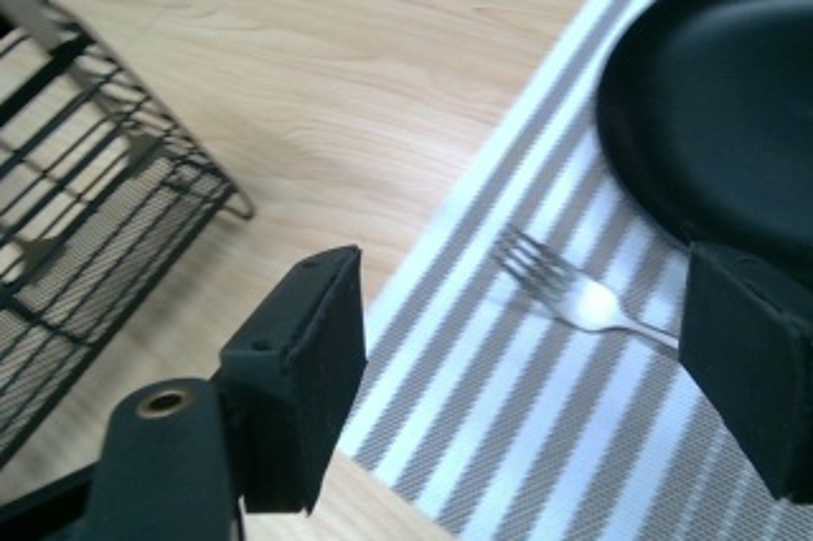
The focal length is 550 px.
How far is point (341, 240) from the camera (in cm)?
29.6
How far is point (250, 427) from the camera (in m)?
0.069
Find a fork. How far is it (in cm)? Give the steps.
Position in the image: (583, 300)
Endpoints: (570, 324), (598, 282)
Size in the image = √((598 − 570)² + (324 − 282)²) = 50 px
Real size ≈ 2.4 cm
Depth = focal length × real size ÷ size in the image = 550 × 2.4 ÷ 50 = 26.4 cm
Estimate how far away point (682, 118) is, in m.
0.274
